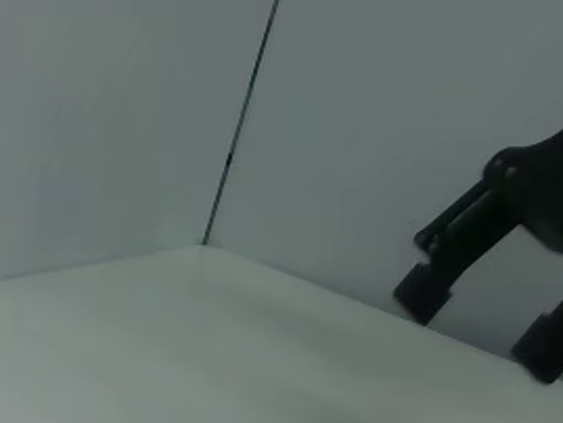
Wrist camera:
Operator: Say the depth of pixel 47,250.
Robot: approximately 76.2cm
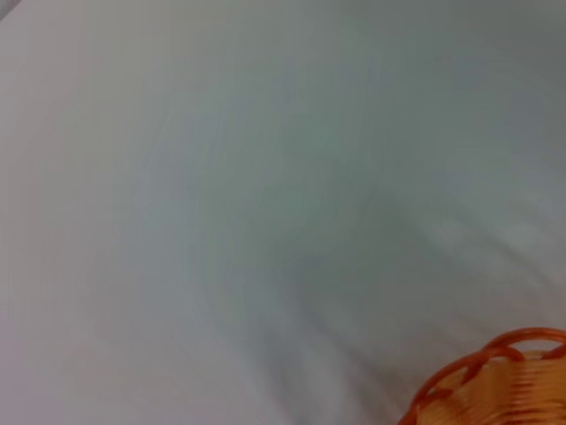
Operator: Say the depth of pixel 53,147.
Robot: approximately 25.0cm
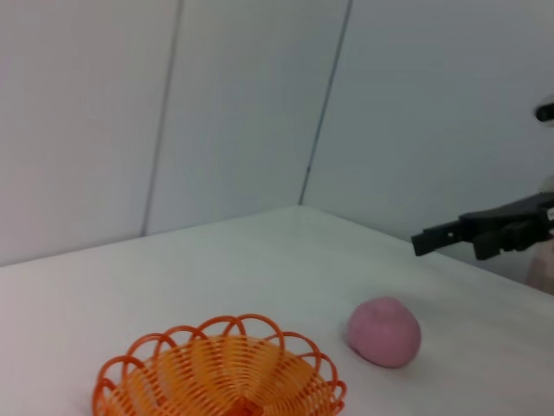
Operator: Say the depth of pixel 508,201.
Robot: approximately 81.8cm
